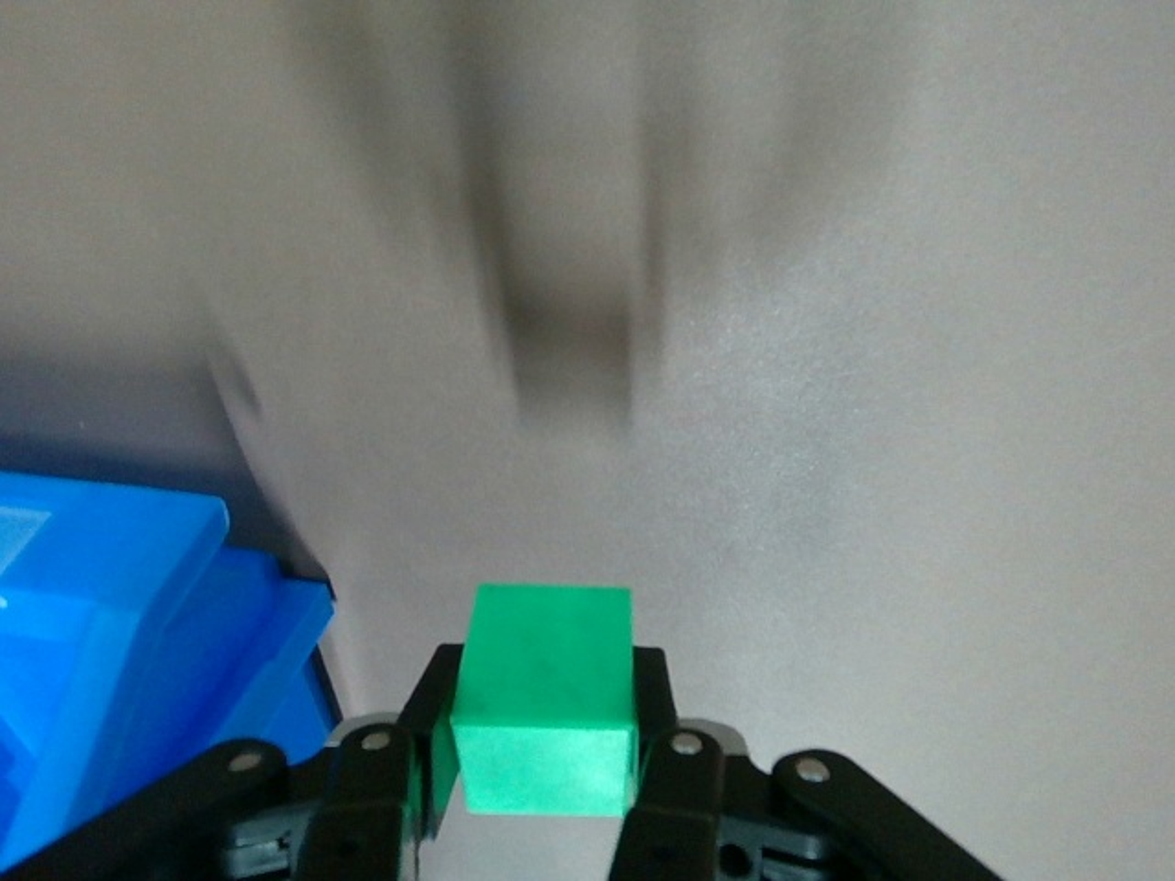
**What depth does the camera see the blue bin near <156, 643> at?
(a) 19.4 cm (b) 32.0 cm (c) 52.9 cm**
a

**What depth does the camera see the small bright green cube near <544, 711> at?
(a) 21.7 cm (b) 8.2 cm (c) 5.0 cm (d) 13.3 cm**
d

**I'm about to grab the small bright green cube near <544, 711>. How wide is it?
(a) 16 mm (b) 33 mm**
b

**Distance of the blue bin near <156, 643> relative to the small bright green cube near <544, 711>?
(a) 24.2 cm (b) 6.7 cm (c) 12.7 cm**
c

